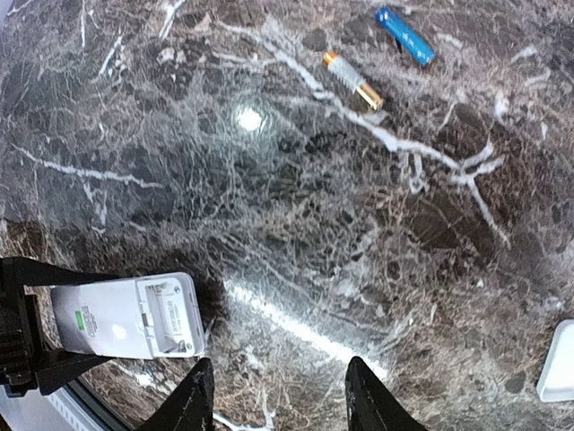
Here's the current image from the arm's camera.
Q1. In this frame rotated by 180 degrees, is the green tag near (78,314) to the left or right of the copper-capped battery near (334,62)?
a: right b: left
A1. a

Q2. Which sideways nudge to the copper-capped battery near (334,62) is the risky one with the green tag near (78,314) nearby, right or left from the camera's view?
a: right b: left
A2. b

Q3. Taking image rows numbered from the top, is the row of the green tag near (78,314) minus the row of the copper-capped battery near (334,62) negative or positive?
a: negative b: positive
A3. b

